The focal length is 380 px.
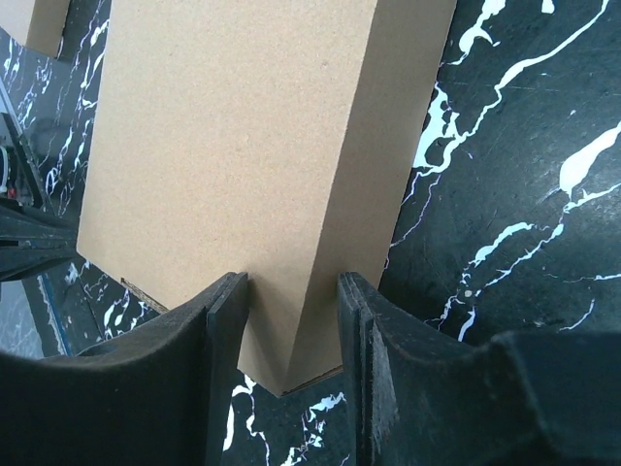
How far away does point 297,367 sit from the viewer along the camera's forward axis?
14.2 centimetres

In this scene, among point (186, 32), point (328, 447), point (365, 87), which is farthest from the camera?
point (328, 447)

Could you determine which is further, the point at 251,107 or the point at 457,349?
the point at 251,107

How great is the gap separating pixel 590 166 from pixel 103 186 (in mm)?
236

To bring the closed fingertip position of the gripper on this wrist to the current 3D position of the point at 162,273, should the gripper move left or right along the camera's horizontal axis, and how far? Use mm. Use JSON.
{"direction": "left", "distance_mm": 63}

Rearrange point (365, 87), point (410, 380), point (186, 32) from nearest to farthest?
1. point (410, 380)
2. point (365, 87)
3. point (186, 32)

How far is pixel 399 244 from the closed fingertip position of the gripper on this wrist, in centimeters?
5.8

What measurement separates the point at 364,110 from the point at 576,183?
0.268ft

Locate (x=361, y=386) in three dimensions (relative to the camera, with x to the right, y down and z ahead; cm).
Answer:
(1.4, 4.3, 11.0)

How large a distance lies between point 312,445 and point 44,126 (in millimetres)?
470

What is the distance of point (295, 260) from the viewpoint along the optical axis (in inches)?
5.40

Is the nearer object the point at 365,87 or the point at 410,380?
the point at 410,380

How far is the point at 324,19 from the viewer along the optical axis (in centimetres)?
13.2

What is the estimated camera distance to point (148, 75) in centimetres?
19.3

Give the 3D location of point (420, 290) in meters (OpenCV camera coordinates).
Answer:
(0.049, 0.024, 0.171)

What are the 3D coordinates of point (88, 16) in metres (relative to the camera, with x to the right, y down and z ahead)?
(-0.226, -0.223, 0.383)

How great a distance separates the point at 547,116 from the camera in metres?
0.143

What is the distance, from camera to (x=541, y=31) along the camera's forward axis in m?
0.145

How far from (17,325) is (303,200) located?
1.742ft

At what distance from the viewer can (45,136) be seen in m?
0.447

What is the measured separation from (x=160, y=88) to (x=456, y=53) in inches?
5.50

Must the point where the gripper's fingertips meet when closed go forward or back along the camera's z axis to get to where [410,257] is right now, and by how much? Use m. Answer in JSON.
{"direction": "forward", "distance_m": 0.025}

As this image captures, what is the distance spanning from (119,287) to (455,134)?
29.7 centimetres

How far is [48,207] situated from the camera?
1.427 ft

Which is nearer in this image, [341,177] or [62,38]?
[341,177]

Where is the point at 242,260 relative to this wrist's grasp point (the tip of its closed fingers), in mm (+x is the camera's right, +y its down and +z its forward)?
(-19, -7, 3)

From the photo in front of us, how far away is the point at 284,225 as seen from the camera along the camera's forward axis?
140 millimetres
